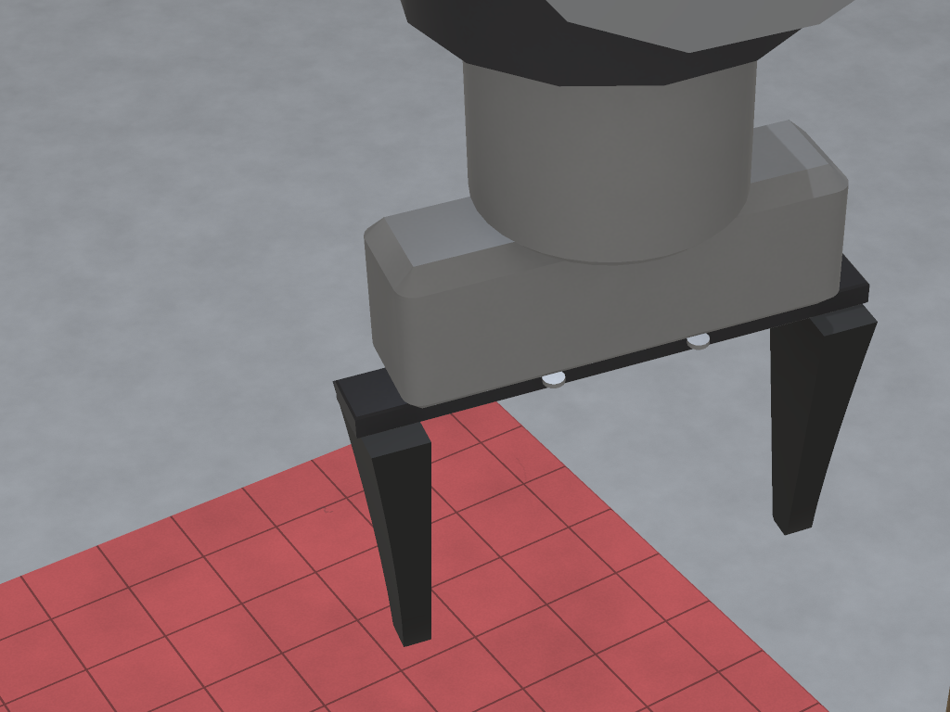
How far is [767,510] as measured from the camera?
6.573 ft

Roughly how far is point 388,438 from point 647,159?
0.09m

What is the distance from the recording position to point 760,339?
87.38 inches

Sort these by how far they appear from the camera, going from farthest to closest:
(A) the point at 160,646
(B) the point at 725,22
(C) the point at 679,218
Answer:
1. (A) the point at 160,646
2. (C) the point at 679,218
3. (B) the point at 725,22

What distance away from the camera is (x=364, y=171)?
2496 mm

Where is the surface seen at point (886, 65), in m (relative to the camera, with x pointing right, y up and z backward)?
(0.509, 0.360, -2.680)

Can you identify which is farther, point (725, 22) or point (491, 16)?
point (491, 16)

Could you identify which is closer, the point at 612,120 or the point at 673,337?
the point at 612,120

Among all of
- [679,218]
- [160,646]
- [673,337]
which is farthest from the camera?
[160,646]

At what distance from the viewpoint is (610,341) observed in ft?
1.51

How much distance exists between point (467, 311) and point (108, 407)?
5.720ft

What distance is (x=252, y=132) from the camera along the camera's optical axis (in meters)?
2.57

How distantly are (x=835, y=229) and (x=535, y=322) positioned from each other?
0.226 feet

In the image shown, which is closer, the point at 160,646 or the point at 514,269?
the point at 514,269

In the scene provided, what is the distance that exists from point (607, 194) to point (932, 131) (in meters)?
2.21

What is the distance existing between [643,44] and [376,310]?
100 mm

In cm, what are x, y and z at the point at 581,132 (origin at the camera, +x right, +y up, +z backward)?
(2.0, 4.2, -40.9)

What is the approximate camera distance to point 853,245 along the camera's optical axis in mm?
2357

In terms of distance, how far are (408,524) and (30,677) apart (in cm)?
37.3

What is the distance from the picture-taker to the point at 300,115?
2.60 metres

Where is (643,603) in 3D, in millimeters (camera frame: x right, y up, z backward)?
(65, -95, -833)

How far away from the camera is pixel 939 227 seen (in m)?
2.38

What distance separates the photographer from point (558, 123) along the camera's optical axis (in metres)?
0.41
